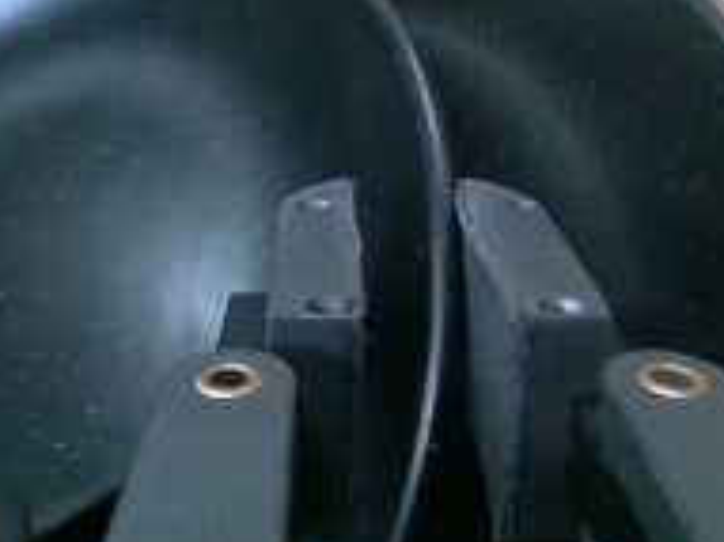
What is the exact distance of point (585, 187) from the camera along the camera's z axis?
111 mm

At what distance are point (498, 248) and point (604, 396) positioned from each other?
2.1 centimetres

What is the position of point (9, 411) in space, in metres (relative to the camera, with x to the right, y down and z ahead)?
(-0.067, 0.027, 0.157)

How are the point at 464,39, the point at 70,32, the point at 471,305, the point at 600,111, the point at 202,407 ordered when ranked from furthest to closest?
the point at 70,32, the point at 464,39, the point at 600,111, the point at 471,305, the point at 202,407

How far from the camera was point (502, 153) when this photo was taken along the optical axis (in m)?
0.126

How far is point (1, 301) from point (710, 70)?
142 millimetres

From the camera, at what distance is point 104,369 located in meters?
0.153

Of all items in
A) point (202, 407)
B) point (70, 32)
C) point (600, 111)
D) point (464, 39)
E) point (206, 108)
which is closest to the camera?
point (202, 407)

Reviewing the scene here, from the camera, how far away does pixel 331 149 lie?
136 millimetres

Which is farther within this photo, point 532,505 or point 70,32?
point 70,32

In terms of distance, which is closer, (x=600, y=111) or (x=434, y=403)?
(x=434, y=403)

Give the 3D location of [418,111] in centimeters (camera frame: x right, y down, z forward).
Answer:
(0.8, -2.1, 10.8)

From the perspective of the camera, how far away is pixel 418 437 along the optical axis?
0.299ft

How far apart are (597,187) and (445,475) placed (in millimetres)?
44

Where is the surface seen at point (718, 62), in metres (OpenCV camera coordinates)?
(0.043, -0.025, 0.098)

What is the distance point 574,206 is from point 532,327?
0.141 ft

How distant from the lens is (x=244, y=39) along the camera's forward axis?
0.164 metres

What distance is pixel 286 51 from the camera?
0.155m

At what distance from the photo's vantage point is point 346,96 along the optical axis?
133mm

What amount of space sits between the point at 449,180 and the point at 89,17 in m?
0.126

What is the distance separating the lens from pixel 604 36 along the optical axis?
0.115m

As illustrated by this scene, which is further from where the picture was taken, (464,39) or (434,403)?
(464,39)
